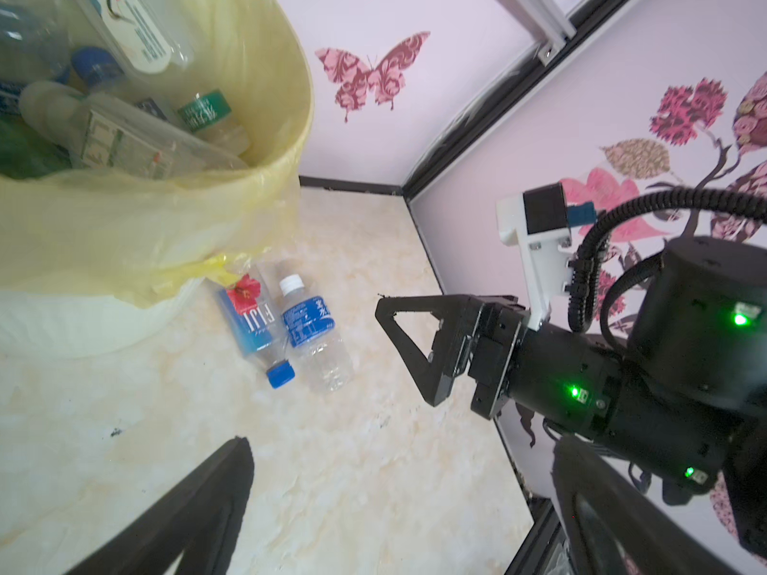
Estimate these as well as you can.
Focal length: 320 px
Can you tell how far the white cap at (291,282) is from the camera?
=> It's 17.9 in away.
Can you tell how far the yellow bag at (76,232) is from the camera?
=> It's 4.6 in away.
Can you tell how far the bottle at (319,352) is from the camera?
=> It's 18.9 in away.
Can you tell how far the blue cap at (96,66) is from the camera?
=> It's 10.3 in away.
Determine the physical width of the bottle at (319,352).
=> 2.5 in wide.
